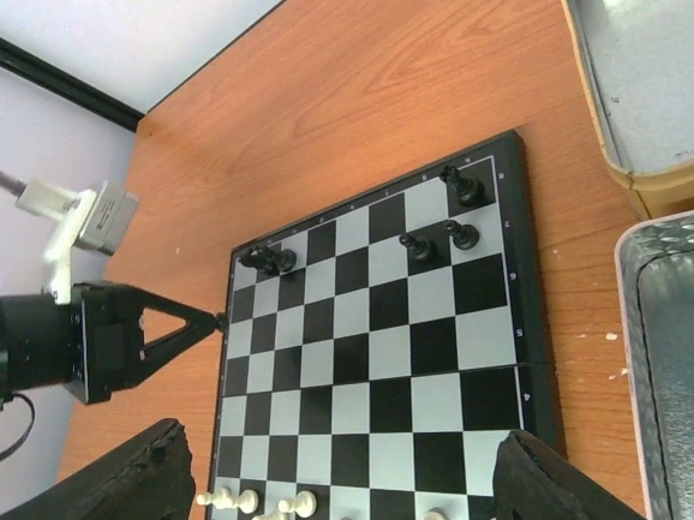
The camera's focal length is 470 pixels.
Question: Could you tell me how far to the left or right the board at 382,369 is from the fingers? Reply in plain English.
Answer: The lateral shift required before the jaws line up with the board at 382,369 is 2.3 cm to the right.

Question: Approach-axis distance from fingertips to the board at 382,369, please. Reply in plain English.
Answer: To be level with the board at 382,369, the gripper must still advance 17.0 cm.

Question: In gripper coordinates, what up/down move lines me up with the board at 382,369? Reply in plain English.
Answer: The up/down offset of the board at 382,369 from the tool axis, in the gripper's own frame, is 11.1 cm down.

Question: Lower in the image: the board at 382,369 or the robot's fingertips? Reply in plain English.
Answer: In the image, the robot's fingertips appear lower than the board at 382,369.

